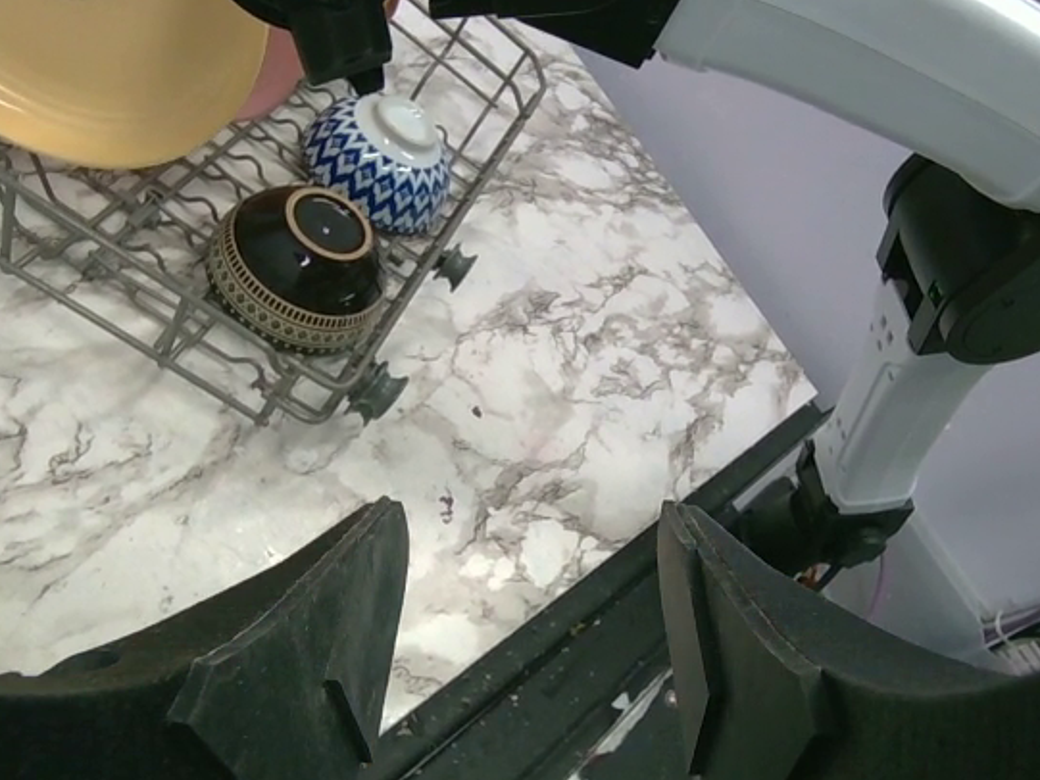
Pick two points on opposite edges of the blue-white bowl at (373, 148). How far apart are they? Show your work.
Physical span ≈ 10.4 cm
Edge pixels: (324, 112), (445, 201)
Apparent span = √((445 - 324)² + (201 - 112)²) = 150 px
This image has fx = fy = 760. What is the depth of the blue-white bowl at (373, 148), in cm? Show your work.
Distance = focal length × physical span / apparent span = 760 × 10.4 / 150 = 52.7 cm
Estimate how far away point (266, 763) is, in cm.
7.9
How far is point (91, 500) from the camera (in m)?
0.368
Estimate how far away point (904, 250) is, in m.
0.373
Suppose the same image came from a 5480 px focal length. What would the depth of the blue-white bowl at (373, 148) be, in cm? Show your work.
Distance = focal length × physical span / apparent span = 5480 × 10.4 / 150 = 379.9 cm
